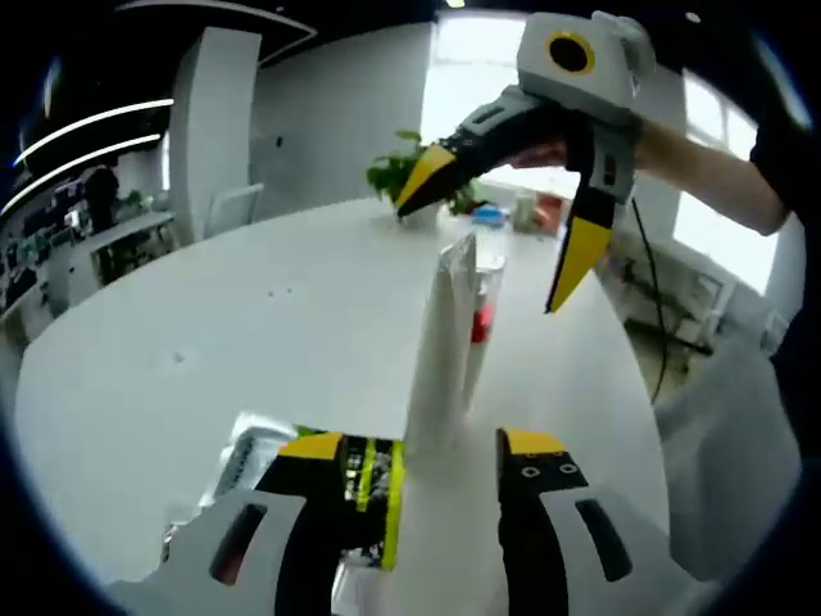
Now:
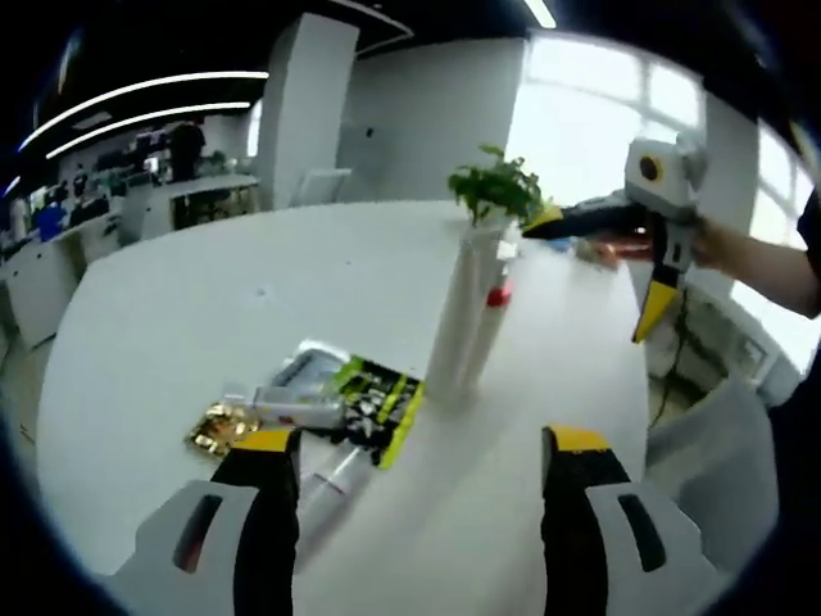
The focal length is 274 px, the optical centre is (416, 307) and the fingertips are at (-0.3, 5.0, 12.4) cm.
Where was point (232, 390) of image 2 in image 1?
[178, 516]
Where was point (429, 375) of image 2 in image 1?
[408, 429]
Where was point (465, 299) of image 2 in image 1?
[445, 335]
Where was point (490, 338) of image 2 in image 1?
[476, 371]
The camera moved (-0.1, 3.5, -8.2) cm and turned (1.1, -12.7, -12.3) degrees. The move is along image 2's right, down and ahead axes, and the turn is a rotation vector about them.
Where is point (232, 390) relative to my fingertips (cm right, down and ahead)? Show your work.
Match in image 1: (178, 516)
Lens distortion: too large to triangulate
Estimated depth ≈ 20.8 cm
Right of the camera ≈ -17.5 cm
Down from the camera ≈ 7.9 cm
Offset = (right, down, depth) - fingertips = (-17.5, 7.9, 20.8) - (-0.3, 5.0, 12.4) = (-17.2, 2.9, 8.4) cm
Is that point where the fingertips would close? no
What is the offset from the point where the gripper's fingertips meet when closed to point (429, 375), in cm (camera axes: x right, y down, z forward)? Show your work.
Match in image 1: (408, 429)
Lens distortion: too large to triangulate
Estimated depth ≈ 23.9 cm
Right of the camera ≈ 1.1 cm
Down from the camera ≈ 6.1 cm
Offset = (right, down, depth) - fingertips = (1.1, 6.1, 23.9) - (-0.3, 5.0, 12.4) = (1.4, 1.1, 11.5) cm
Is that point where the fingertips would close? no
